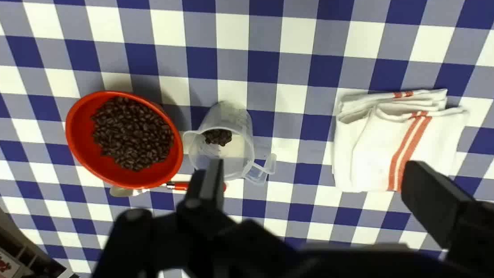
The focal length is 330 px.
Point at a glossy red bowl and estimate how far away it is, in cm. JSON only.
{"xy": [81, 126], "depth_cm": 46.7}
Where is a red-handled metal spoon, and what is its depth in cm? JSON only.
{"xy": [177, 186], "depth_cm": 55.2}
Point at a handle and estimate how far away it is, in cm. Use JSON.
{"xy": [271, 164], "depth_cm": 51.2}
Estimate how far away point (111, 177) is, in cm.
48.9
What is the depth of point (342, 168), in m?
0.485
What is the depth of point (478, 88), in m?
0.427
